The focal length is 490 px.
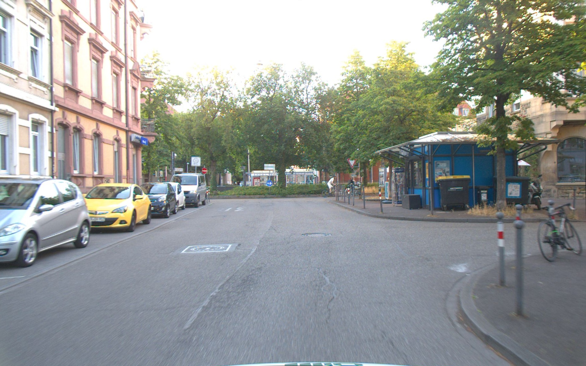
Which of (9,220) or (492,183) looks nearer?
(9,220)

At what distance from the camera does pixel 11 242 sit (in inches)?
343

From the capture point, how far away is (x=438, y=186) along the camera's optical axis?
20.4 meters

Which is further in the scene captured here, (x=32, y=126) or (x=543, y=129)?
(x=543, y=129)

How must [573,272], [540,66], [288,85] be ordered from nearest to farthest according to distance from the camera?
1. [573,272]
2. [540,66]
3. [288,85]

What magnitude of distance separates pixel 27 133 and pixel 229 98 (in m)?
28.6

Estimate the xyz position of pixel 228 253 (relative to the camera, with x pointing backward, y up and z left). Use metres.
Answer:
(-10.31, -1.47, 1.45)

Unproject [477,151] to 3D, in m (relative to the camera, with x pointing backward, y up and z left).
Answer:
(-20.45, 1.12, -7.47)

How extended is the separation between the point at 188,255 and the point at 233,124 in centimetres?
4123

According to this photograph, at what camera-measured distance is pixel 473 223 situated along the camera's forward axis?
650 inches

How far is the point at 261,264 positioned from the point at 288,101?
36.8m

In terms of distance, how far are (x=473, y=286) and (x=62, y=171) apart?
65.0 ft

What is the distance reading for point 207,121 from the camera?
4820 cm

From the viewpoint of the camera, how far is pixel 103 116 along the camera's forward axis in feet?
87.5

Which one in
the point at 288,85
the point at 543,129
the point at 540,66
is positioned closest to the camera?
the point at 540,66

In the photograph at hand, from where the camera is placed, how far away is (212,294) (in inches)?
261

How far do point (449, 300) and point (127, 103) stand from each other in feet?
92.5

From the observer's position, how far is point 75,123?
75.0 feet

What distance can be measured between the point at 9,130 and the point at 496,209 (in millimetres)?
17499

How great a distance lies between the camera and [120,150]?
29778mm

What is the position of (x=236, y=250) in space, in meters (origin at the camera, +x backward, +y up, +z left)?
(-10.82, -1.48, 1.35)

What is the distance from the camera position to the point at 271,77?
48.0 metres

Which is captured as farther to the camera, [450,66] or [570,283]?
[450,66]
